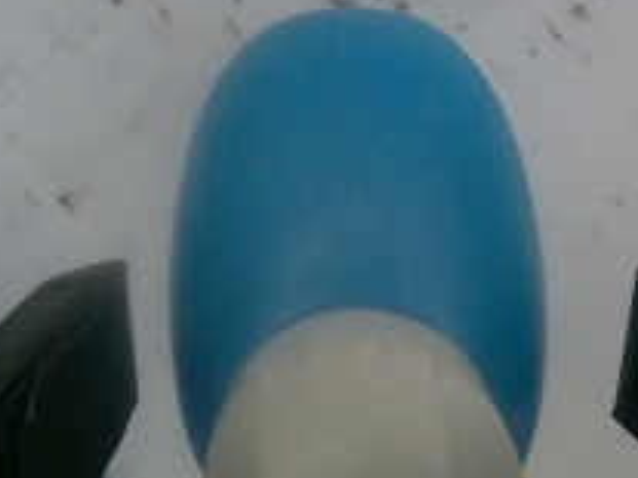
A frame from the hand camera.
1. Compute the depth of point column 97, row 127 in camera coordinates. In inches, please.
10 inches
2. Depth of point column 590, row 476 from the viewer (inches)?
11 inches
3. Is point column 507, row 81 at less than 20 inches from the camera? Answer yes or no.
yes
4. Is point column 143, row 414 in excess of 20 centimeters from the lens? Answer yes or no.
yes
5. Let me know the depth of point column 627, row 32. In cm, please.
23 centimeters
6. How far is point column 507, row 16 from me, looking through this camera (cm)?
23 centimeters
